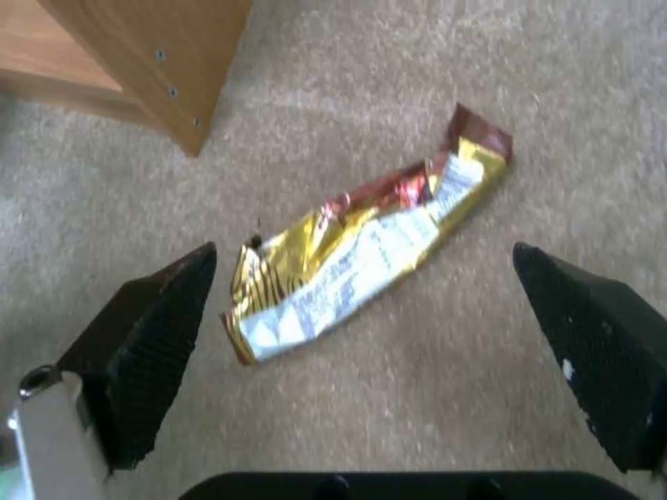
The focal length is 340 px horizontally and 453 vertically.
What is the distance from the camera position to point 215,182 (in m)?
0.287

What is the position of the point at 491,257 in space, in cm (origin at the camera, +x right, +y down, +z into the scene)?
(10.2, 0.4, 21.7)

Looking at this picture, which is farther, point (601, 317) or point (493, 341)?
point (493, 341)

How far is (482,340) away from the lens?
20.9cm

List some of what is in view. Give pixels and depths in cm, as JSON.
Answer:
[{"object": "gold wrapper", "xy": [368, 242], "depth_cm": 22.0}]

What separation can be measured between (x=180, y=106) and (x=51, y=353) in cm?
18.8

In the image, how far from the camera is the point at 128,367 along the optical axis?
0.073m

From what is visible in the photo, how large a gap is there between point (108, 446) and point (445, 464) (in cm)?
17.9

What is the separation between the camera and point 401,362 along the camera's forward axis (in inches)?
8.59

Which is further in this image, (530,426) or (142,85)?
(142,85)

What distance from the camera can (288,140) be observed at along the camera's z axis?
0.901 ft

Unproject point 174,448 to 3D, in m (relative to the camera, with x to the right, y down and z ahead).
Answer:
(-0.112, 0.106, 0.235)

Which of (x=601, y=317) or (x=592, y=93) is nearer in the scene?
(x=601, y=317)

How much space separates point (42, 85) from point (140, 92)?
5.84 inches

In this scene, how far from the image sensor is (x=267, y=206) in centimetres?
26.8

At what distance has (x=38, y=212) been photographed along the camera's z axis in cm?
32.4

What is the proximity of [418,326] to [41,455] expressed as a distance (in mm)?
195

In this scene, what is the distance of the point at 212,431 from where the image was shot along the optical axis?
0.231 m
